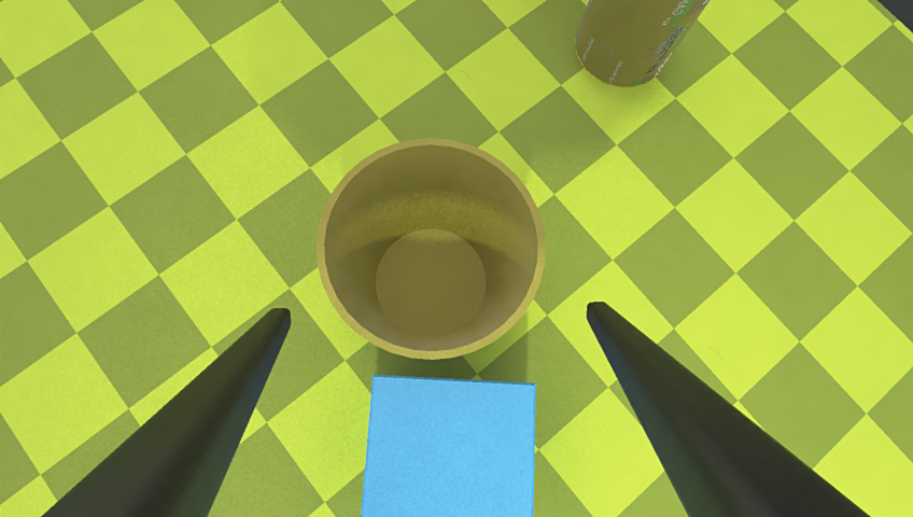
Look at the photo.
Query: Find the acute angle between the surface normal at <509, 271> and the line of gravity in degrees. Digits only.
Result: 80
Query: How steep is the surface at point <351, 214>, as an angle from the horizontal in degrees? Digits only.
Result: 80
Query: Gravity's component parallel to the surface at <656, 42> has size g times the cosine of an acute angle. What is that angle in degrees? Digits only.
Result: 0
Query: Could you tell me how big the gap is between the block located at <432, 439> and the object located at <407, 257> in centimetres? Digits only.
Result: 1.0
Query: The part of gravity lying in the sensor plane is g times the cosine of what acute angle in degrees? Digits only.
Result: 76
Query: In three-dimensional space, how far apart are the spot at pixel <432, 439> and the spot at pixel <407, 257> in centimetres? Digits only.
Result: 9.8
